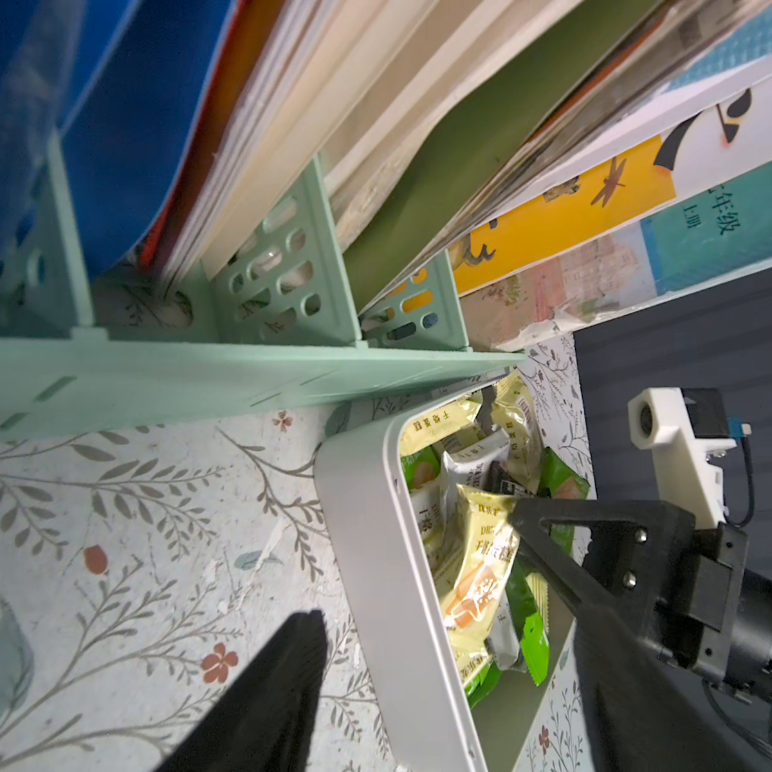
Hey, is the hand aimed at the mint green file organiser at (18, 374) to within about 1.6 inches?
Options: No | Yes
No

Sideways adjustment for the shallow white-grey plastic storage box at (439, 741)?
left by 0.1 inches

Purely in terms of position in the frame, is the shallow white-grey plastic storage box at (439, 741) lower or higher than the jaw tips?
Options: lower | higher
lower

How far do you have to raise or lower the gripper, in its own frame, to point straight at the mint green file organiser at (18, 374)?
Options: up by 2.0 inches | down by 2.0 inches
up by 2.0 inches

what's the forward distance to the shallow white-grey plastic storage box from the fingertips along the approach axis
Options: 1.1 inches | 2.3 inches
2.3 inches

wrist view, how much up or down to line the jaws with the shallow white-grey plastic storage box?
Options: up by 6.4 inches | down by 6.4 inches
down by 6.4 inches

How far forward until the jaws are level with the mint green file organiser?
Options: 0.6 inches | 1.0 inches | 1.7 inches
0.6 inches

